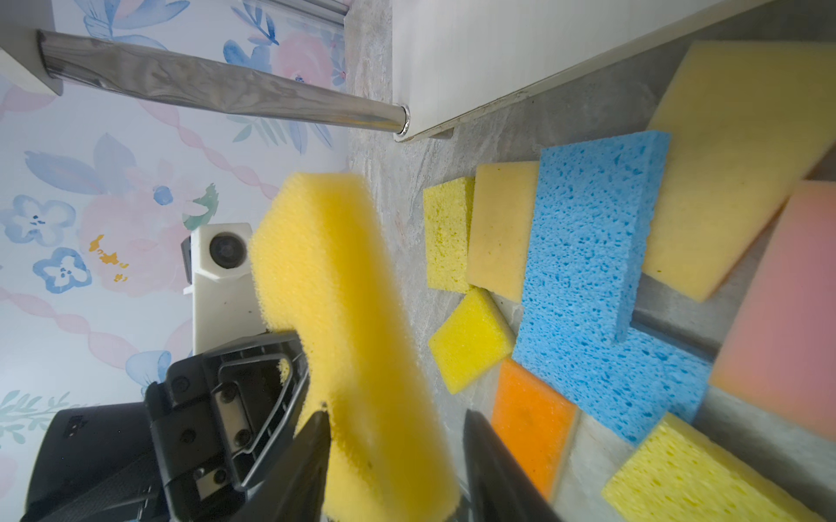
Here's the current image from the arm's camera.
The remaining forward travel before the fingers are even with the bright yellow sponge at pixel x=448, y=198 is 27.2 centimeters.
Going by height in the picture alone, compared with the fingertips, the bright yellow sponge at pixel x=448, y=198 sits higher.
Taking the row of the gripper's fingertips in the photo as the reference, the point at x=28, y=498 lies below it.
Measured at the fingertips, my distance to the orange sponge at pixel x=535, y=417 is 21.8 centimeters.
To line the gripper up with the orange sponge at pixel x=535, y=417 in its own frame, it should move 12.5 centimeters right and 14.2 centimeters down.
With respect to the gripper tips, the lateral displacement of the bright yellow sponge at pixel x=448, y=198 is 6.5 centimeters right.
